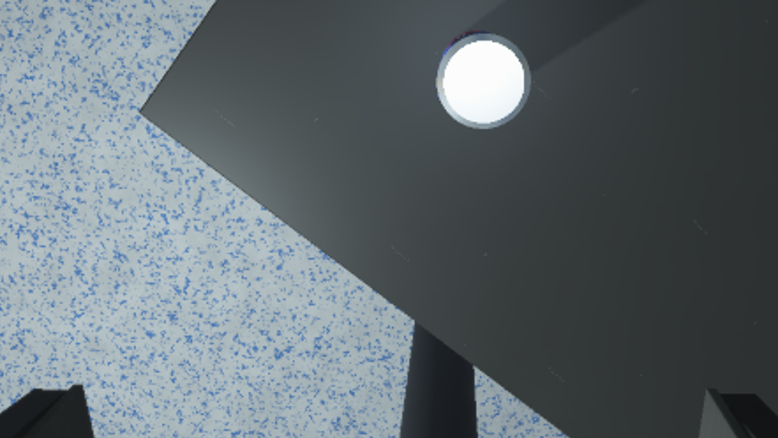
- Is the gripper to the left of the can near (x=482, y=80) in the image?
[A] Yes
[B] No
- A
- Which way should the end effector shift to line up with the surface at (x=454, y=166), left or right?
[A] left
[B] right
- B
- Sideways, where's the surface at (x=630, y=117) compared to the fingertips?
[A] 147 millimeters right
[B] 147 millimeters left
- A
- How far away along the pointing direction is the can near (x=482, y=80) from the gripper fingertips?
[A] 626 millimeters
[B] 172 millimeters
[C] 407 millimeters
[D] 265 millimeters
- D
